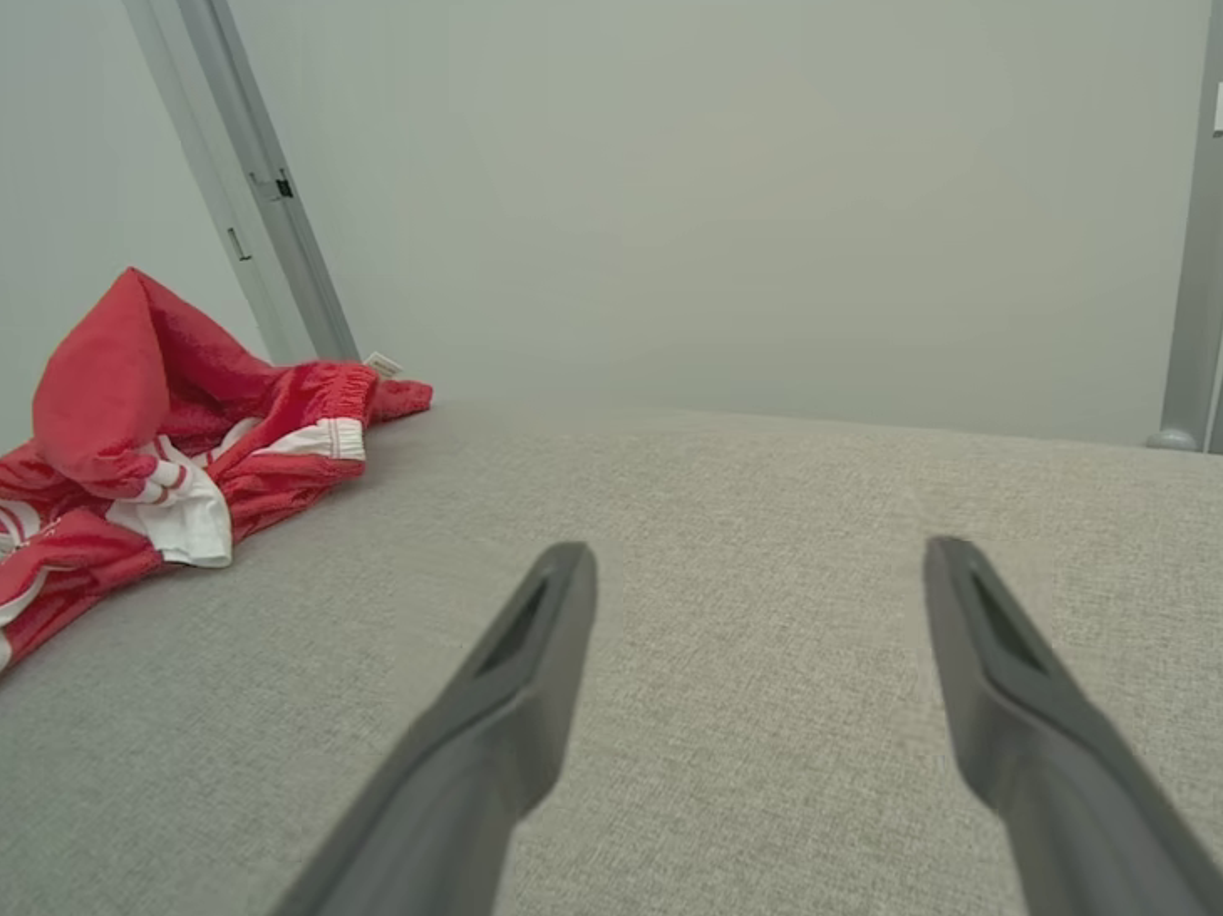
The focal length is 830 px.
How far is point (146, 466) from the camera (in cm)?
40.1
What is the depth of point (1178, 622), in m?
0.290
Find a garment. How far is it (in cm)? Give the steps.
Pixel: (123, 498)
Edges: (45, 366), (181, 564)
Size in the image = sqrt((181 - 45)**2 + (564 - 366)**2) = 240 px
Actual size ~ 12.2 cm
Distance = focal length * actual size / size in the image = 830 * 12.2 / 240 = 42.2 cm
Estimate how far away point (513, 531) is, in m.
0.411
